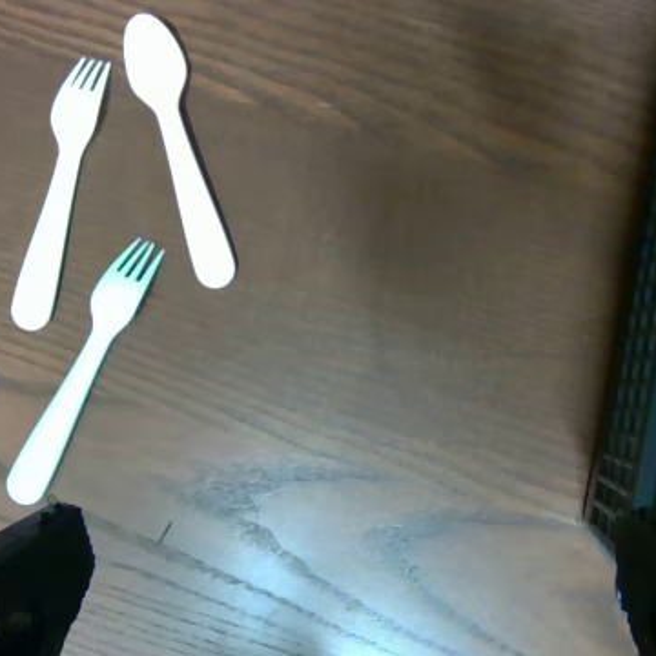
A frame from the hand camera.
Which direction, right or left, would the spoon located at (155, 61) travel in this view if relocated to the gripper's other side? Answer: right
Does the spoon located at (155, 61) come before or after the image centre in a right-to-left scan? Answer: after
